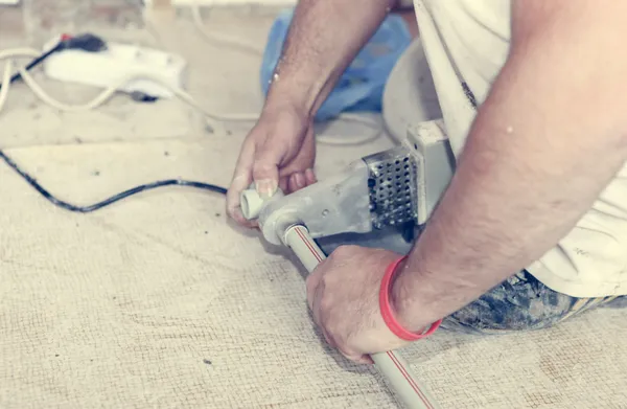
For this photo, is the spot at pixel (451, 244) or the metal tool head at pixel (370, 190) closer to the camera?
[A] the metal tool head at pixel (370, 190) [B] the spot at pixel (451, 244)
[B]
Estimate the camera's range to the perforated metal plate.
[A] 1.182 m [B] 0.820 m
[A]
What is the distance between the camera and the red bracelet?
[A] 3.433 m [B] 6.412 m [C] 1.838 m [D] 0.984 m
[D]
